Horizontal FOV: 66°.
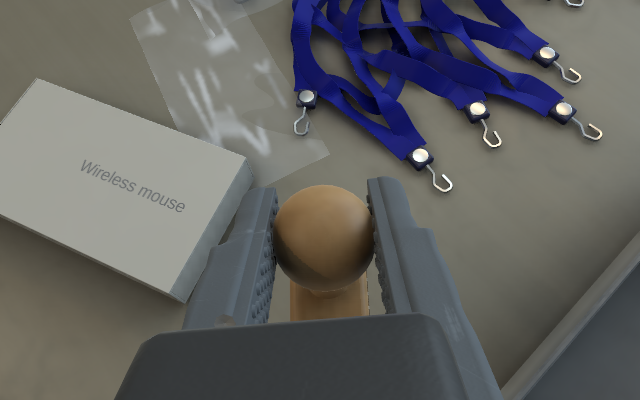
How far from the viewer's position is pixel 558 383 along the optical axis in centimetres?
26.0

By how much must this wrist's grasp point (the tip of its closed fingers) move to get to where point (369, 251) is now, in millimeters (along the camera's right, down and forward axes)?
(13, 13, -27)

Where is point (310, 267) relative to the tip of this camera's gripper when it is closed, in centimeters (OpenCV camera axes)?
(-0.4, 1.7, -3.2)

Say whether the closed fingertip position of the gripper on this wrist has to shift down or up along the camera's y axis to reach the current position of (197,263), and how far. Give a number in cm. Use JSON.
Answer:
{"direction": "down", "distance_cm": 3.6}

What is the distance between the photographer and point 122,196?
0.298 meters

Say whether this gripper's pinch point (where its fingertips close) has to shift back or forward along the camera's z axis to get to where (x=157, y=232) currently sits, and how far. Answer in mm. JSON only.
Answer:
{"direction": "forward", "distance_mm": 118}

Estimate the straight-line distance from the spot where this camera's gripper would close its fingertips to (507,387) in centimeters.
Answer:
15.1

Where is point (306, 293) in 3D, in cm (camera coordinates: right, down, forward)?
(-0.5, 3.6, 18.8)

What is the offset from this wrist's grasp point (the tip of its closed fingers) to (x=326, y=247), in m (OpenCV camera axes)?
(0.001, 0.011, -0.033)

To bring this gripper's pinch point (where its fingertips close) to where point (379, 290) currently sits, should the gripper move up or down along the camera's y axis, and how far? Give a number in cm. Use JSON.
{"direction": "down", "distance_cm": 5.2}

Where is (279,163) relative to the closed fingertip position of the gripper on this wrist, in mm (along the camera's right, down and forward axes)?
(-28, -26, 163)

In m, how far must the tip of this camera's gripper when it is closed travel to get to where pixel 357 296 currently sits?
0.041

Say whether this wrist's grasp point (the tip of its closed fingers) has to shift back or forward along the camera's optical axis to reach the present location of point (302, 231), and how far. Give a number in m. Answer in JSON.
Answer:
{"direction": "back", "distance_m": 0.032}

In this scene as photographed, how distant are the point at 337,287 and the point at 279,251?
2.0 centimetres

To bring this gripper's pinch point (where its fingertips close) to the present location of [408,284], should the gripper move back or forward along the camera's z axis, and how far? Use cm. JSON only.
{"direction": "back", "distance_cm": 6.2}

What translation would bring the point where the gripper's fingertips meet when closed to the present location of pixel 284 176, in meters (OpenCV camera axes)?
(-0.025, -0.017, 0.158)

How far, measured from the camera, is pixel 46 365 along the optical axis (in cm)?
28.8

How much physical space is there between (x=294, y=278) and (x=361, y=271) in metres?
0.020

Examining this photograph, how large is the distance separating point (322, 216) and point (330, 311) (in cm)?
6.2

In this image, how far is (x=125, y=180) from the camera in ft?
0.992
